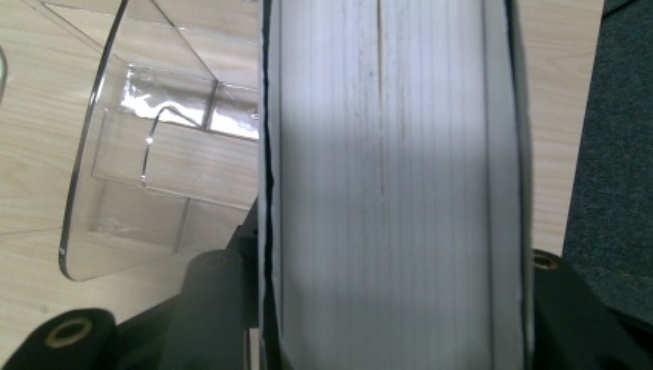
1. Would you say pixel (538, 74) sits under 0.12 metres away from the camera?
No
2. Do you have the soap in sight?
No
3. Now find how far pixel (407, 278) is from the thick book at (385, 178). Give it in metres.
~0.018 metres
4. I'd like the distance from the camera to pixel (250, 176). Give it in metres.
Its depth is about 0.267 metres.
